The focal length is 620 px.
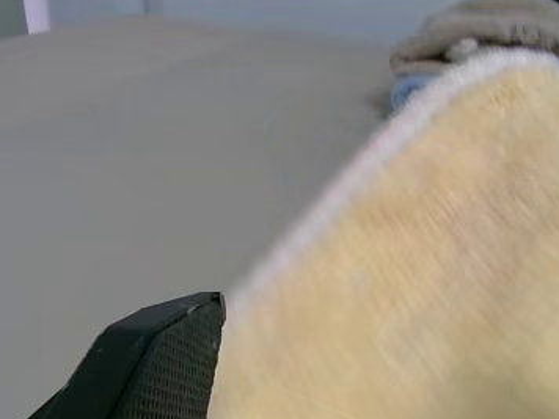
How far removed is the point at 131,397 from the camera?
0.069 meters

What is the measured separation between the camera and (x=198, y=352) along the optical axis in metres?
0.094

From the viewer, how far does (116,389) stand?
6.9 centimetres

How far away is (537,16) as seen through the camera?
0.411 meters

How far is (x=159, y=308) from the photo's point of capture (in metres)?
0.093

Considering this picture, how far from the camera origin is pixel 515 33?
0.409 meters
